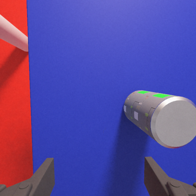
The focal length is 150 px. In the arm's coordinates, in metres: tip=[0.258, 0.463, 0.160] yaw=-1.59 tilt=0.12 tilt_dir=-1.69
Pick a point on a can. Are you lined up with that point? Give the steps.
Can: at (162, 117)
Where the gripper would land: (87, 115)
Gap right in the image ≈ 0.085 m
Gap up in the image ≈ 0.023 m
Image right, in the arm's axes = (cos(yaw), sin(yaw)) = (cos(-1.59), sin(-1.59)) = (-0.019, -1.000)
Image up, in the arm's axes = (-sin(yaw), cos(yaw)) = (1.000, -0.019)
Move = gap right × image right + gap up × image up = 0.085 × (-0.019, -1.000) + 0.023 × (1.000, -0.019) = (0.021, -0.085) m
Goal = tip + move = (0.258, 0.463) + (0.021, -0.085) = (0.279, 0.378) m
Length of the move = √(0.021² + (-0.085)²) = 0.088 m
Lined up (within 0.02 m)? 0.088 ≥ 0.02, so no
